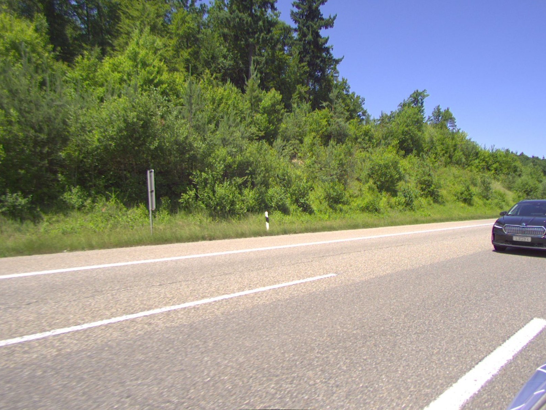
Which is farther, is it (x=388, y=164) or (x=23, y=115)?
(x=388, y=164)

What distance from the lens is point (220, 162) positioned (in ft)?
56.0

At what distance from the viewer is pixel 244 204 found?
19.6 metres

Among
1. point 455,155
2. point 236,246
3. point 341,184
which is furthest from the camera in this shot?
point 455,155

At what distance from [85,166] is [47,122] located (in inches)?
126

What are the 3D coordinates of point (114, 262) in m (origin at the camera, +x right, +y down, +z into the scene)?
(-3.76, 1.32, 8.11)

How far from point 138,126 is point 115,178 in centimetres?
265

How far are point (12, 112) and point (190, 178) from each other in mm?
7039

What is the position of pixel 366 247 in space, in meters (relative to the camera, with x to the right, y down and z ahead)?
(2.99, 1.32, 10.85)

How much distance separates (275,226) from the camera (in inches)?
618

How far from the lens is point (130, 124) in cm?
1558

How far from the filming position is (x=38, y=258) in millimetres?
8744

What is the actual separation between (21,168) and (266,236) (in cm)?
1002

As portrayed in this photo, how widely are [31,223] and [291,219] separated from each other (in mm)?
12639

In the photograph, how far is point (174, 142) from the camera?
58.4 ft

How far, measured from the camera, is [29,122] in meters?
14.1

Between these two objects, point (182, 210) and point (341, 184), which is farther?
point (341, 184)

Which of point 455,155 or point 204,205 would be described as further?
point 455,155

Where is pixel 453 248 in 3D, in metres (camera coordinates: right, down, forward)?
(5.80, 1.34, 10.87)

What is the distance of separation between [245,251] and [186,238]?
11.4 feet

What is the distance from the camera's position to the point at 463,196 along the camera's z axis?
139 feet

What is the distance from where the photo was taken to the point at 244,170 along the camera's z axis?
2017cm

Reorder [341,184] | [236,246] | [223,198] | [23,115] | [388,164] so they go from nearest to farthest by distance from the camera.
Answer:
[236,246]
[23,115]
[223,198]
[341,184]
[388,164]
